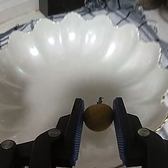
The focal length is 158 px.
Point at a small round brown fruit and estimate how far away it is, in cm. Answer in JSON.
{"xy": [98, 118], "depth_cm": 10.6}
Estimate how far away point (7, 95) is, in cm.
22.4
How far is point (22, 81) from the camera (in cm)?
25.9
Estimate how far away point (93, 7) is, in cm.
44.6
